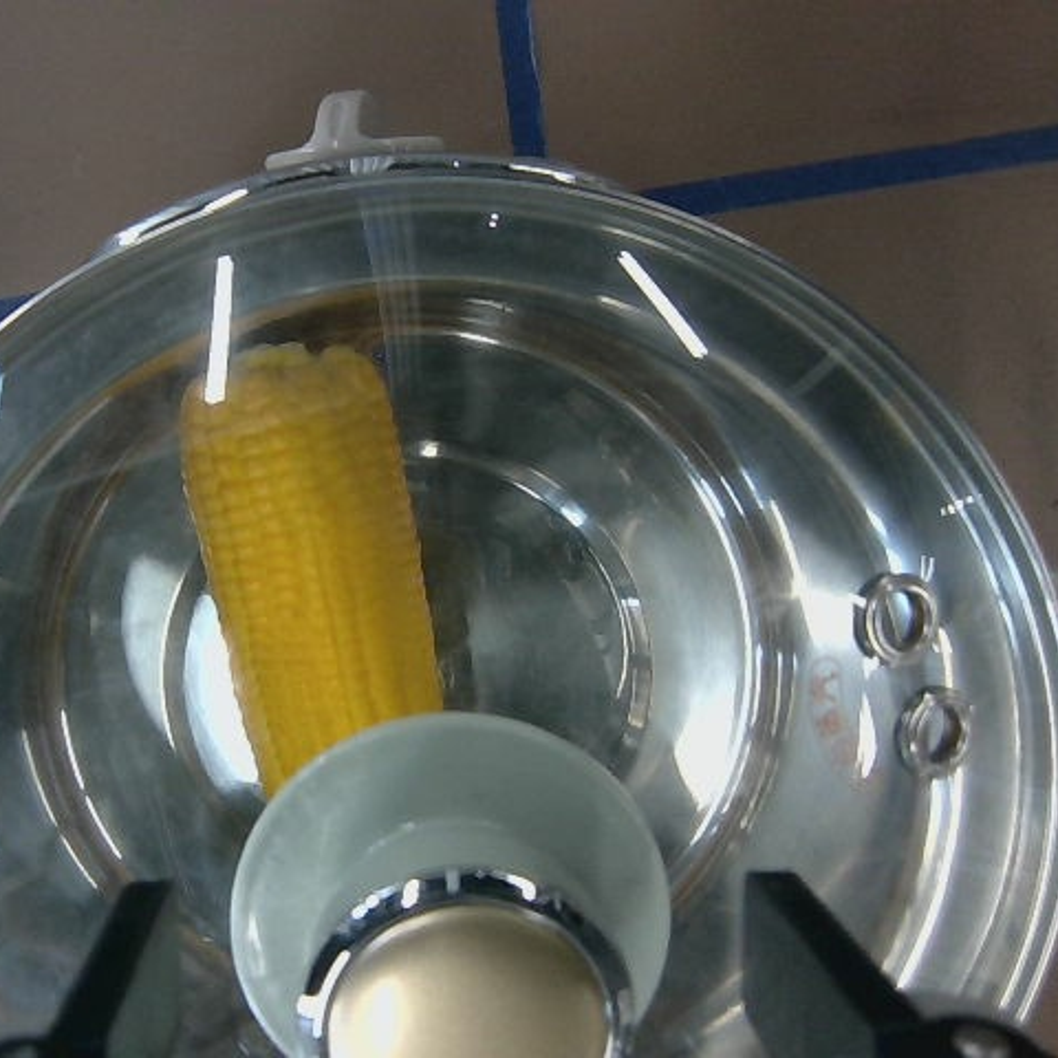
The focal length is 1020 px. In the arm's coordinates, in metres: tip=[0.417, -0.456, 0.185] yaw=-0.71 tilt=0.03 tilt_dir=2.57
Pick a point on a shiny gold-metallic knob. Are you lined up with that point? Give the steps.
Shiny gold-metallic knob: pixel (461, 1006)
Spot straight below the gripper: (454, 905)
Error right in the picture: about 0.001 m
Error up in the picture: about -0.009 m
Picture right, in the arm's axes = (cos(yaw), sin(yaw)) = (cos(-0.71), sin(-0.71)) = (0.758, -0.652)
Picture up, in the arm's axes = (-sin(yaw), cos(yaw)) = (0.652, 0.758)
Move = error right * picture right + error up * picture up = 0.001 * (0.758, -0.652) + (-0.009) * (0.652, 0.758) = (-0.005, -0.007) m
Target = tip + move = (0.417, -0.456) + (-0.005, -0.007) = (0.412, -0.463) m
Distance to move = sqrt((-0.005)^2 + (-0.007)^2) = 0.009 m
Lined up (within 0.02 m)? 0.009 < 0.02, so yes
